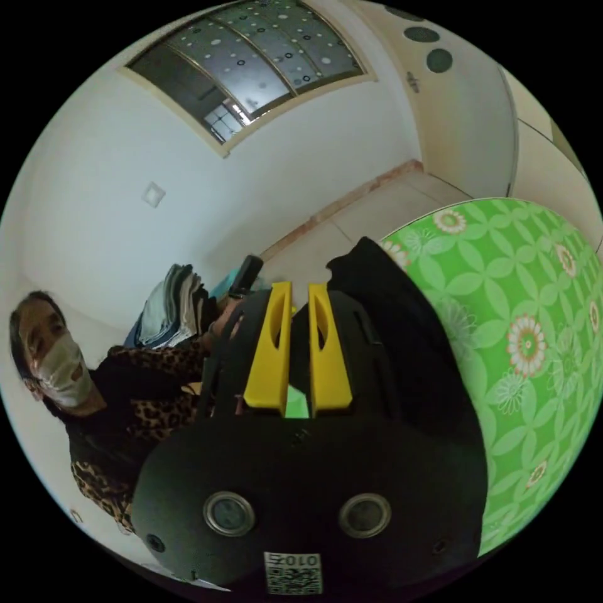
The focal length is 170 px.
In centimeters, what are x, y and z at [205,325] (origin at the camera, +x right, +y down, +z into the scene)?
(-45.8, 8.1, 76.3)

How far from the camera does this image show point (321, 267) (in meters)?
1.430

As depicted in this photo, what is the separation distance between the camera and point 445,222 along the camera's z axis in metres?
0.198

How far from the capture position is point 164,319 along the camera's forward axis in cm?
57.6

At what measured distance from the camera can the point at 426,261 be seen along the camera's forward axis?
205mm

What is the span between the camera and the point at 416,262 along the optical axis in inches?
8.40

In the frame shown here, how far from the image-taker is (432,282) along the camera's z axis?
195 millimetres

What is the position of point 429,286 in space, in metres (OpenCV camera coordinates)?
(0.171, -0.029, 0.196)

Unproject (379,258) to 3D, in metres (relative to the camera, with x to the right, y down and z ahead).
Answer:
(0.119, -0.076, 0.246)

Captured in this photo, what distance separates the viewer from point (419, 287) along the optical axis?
0.668 feet

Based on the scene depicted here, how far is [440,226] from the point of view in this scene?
20.3 centimetres

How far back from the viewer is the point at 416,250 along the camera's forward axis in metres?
0.218
